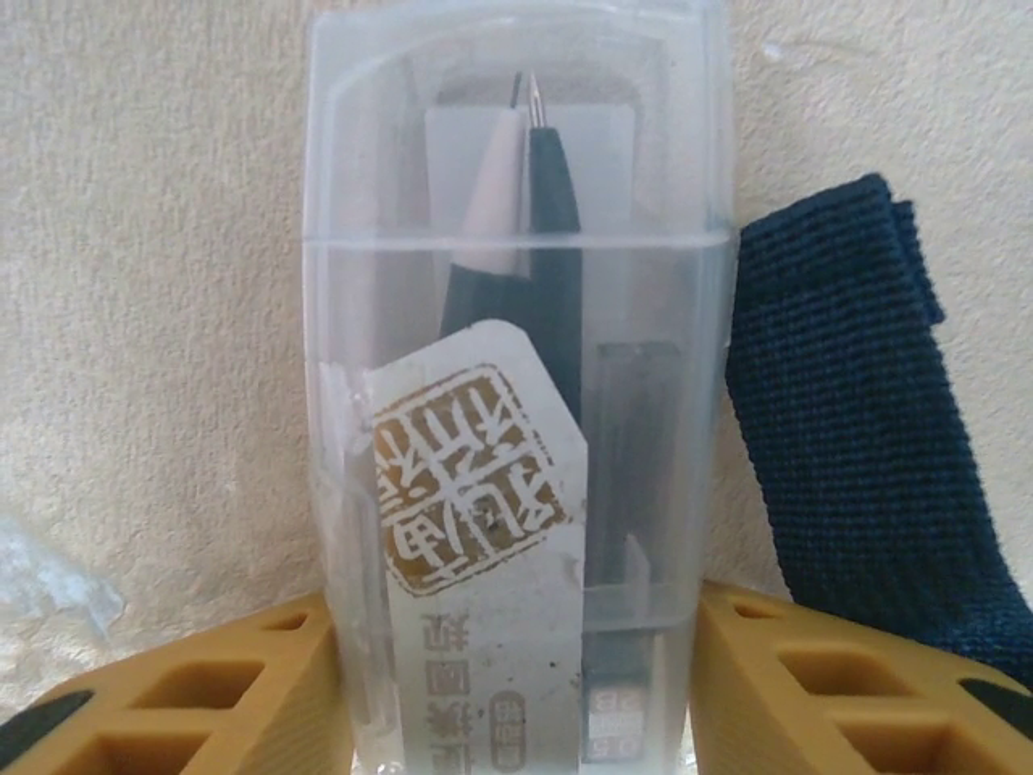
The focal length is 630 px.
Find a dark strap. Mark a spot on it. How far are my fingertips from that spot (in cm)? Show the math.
Where the fingertips would meet: at (515, 613), depth ≈ 9.4 cm
Dark strap: at (856, 436), depth ≈ 7.1 cm
Forward = object depth − fingertip depth = 7.1 − 9.4 = -2.3 cm
Right of the fingertips ≈ 3.9 cm
Down from the fingertips ≈ -2.8 cm
Distance = √(forward² + right² + down²) = √((-2.3)² + 3.9² + (-2.8)²) = 5.3 cm
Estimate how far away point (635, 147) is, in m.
0.062
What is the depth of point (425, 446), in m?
0.066
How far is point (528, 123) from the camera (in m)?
0.061
